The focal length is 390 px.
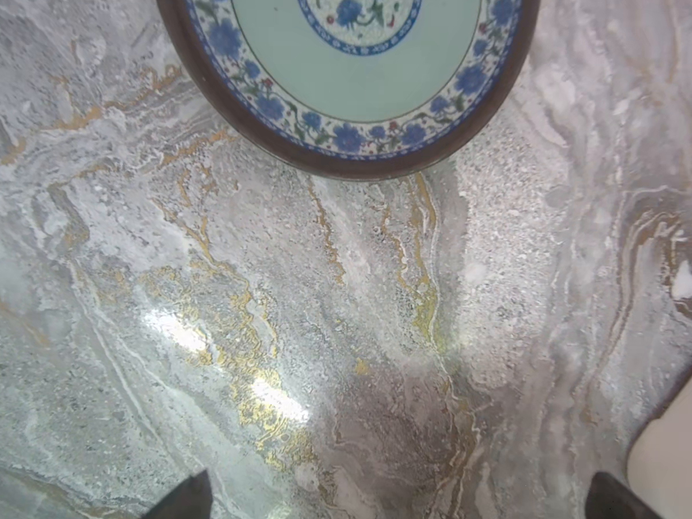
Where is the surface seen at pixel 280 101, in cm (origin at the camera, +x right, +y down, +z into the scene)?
(-2.6, -6.3, 17.5)

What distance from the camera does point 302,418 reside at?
206 millimetres

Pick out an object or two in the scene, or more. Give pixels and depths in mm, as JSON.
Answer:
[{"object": "blue-patterned plate", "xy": [347, 43], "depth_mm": 174}]

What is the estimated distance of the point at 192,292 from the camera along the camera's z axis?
195mm

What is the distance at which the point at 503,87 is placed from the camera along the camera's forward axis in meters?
0.163

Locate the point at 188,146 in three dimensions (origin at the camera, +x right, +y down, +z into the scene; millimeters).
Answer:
(-67, -46, 184)

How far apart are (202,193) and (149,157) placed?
0.025 meters

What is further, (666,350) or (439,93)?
(666,350)

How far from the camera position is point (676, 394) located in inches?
8.17

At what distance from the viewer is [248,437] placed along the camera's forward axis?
20.8 cm

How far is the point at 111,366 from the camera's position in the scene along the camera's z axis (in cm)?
20.1

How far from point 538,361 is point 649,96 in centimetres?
14.0

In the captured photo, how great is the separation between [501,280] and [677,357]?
12.3cm

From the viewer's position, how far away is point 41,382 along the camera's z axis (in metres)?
0.202

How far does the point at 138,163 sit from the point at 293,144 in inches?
2.72

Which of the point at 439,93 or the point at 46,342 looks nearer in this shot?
the point at 439,93

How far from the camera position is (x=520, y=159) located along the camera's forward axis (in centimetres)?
18.5
